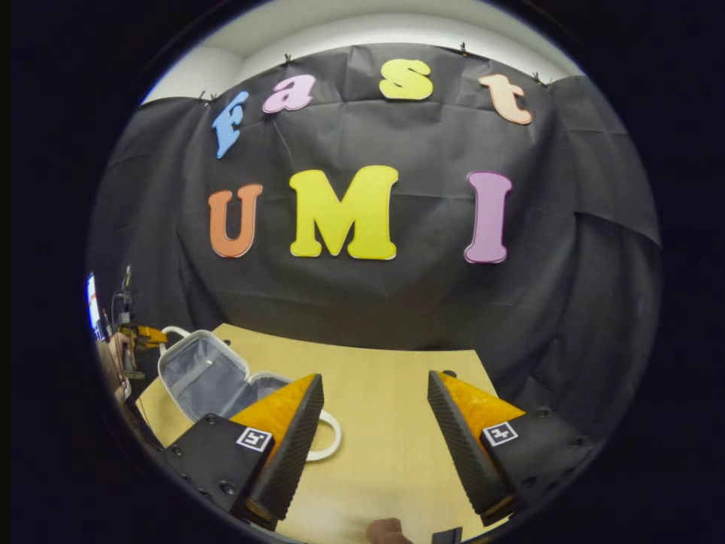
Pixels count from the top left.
Find which of the spot at pixel x=177, y=245 and the spot at pixel x=311, y=227 lies farther from the camera.
Answer:
spot at pixel x=177, y=245
Is the spot at pixel x=211, y=286 further back in the scene than the spot at pixel x=495, y=254?
Answer:
Yes.
Does the spot at pixel x=229, y=216 appear deeper in the image than the spot at pixel x=458, y=248?
Answer:
Yes.
what's the real distance the spot at pixel x=311, y=227 to the spot at pixel x=177, y=245
[millimetres] Just the number.
Answer:
712
Distance, the spot at pixel x=458, y=248 to the spot at pixel x=211, y=286 (millimetres)? Just the number.
Answer:
945
Quick check: how far is the spot at pixel x=495, y=254 from the spot at pixel x=229, y=216 (millimetres)? Just the number.
Answer:
928
I'd like the distance from the camera to the spot at pixel x=549, y=173. [millimetres] Just the number.
Answer:
621
